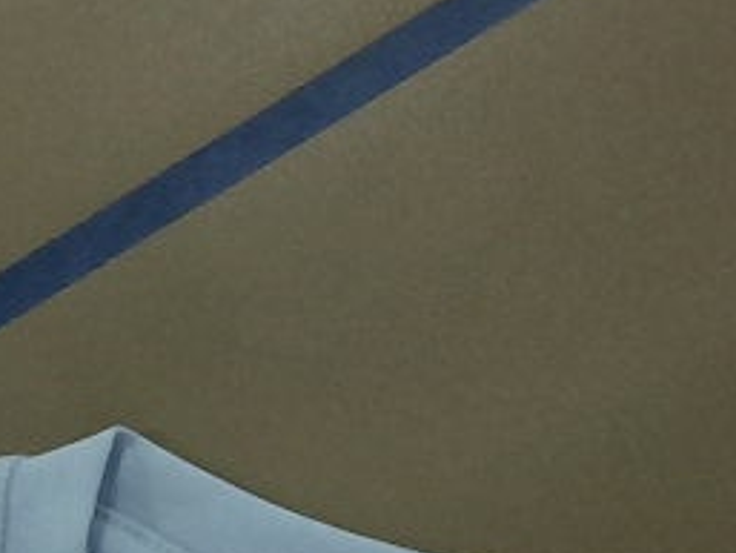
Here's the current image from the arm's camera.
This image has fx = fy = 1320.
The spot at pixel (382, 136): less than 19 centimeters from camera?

No.

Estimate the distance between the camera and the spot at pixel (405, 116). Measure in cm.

25.0 centimeters.

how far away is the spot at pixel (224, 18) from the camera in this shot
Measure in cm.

26.1 centimeters.

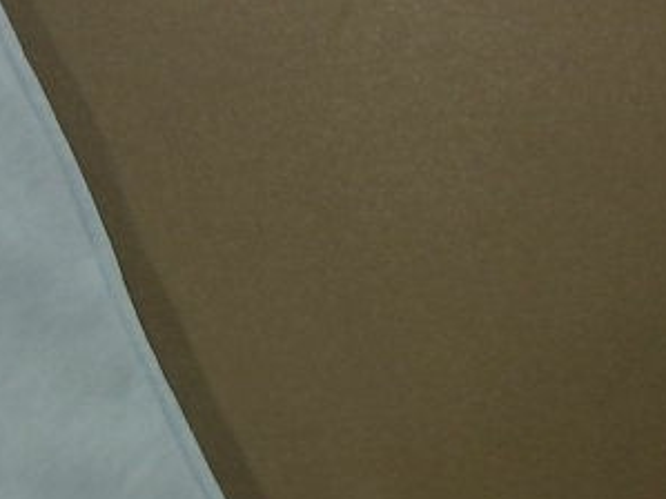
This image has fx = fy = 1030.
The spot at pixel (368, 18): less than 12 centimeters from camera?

No.

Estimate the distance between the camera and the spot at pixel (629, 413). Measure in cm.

17.4 centimeters.

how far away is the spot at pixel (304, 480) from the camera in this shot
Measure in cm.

18.3 centimeters.

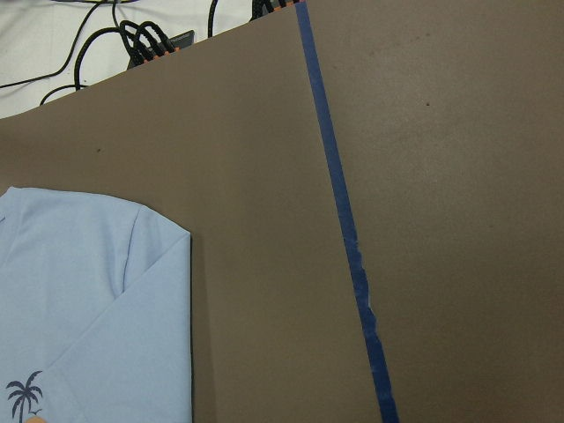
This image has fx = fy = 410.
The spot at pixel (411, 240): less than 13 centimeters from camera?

No.

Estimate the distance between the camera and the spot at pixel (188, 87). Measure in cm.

37.4 centimeters.

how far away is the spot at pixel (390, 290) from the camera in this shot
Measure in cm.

27.0 centimeters.

